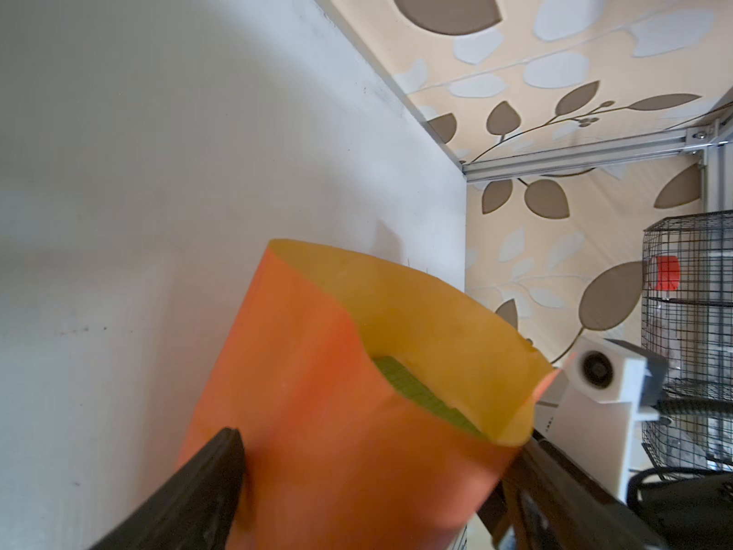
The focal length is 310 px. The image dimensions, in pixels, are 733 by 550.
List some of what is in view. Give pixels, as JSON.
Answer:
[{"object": "gift box", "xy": [416, 395]}]

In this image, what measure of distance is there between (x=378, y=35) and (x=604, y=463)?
1.334 feet

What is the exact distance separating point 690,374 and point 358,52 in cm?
67.2

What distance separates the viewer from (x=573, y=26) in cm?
31.5

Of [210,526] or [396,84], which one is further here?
[396,84]

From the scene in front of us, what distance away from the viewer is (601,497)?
167mm

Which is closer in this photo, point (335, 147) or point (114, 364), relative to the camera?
point (114, 364)

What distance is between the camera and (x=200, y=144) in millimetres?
174

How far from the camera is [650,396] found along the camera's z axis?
0.667 ft

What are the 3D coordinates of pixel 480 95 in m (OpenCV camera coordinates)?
(0.163, -0.241, 0.435)

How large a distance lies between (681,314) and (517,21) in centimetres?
49.9

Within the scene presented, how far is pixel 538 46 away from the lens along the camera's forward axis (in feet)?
1.129

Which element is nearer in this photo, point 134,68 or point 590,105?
point 134,68

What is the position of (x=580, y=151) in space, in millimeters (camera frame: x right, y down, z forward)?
(422, -227, 592)

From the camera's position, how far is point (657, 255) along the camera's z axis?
20.07 inches

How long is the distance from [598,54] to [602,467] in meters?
0.410

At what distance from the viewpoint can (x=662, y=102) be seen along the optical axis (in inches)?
17.37

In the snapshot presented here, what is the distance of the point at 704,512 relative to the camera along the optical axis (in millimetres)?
196
